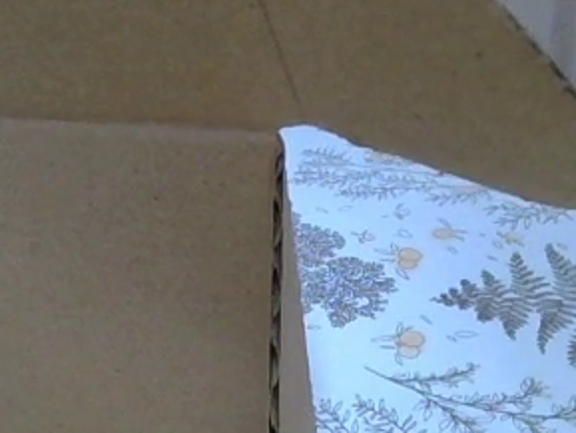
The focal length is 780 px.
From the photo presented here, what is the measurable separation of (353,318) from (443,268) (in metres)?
0.054

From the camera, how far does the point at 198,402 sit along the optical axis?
0.111 m

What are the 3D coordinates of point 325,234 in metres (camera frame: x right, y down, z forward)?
(0.019, 0.009, 0.391)

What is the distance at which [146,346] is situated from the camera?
10.8cm

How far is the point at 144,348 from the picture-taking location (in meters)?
0.109

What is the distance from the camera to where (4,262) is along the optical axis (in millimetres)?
107

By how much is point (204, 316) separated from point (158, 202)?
1.8 centimetres

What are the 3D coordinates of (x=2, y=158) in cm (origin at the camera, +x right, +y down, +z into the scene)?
(-3.5, -0.7, 9.4)

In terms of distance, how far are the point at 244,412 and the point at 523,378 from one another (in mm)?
215

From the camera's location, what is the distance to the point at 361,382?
0.303 metres

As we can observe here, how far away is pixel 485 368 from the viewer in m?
0.304

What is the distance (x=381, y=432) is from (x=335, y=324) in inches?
2.45

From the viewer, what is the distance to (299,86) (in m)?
0.071

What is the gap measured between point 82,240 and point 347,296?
0.256 meters

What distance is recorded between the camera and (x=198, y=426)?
11.4cm

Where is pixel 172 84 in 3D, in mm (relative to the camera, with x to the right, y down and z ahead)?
(-12, -13, 77)

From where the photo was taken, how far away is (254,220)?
3.45 inches

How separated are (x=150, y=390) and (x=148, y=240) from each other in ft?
0.094
